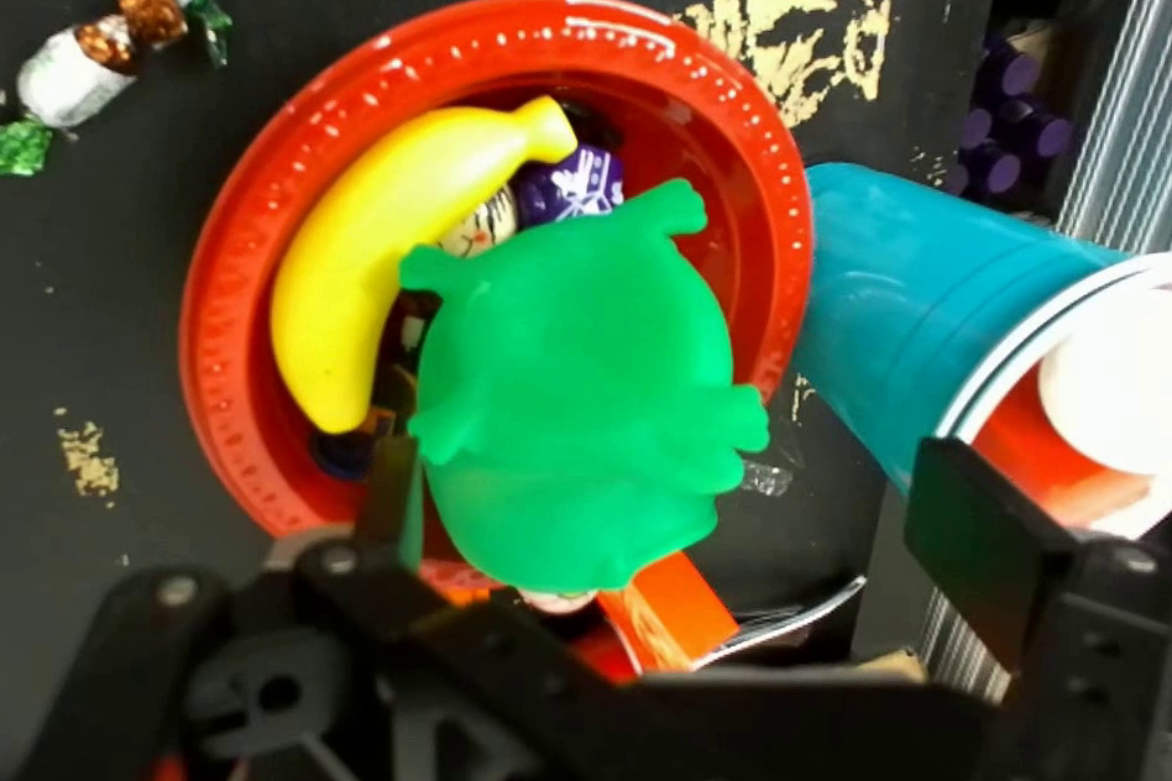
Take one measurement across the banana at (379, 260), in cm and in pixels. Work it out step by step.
Physical size ~ 8.1 cm
Edge pixels: (285, 384), (495, 110)
Size in the image = sqrt((495 - 285)**2 + (384 - 110)**2) = 345 px
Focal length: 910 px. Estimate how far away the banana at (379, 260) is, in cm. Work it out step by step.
Distance from the camera = focal length * physical size / size in the image = 910 * 8.1 / 345 = 21.4 cm
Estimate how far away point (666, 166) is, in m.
0.243
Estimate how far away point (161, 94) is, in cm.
23.2
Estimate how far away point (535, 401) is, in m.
0.186
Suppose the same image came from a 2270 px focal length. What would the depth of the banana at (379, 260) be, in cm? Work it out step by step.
Distance from the camera = focal length * physical size / size in the image = 2270 * 8.1 / 345 = 53.3 cm
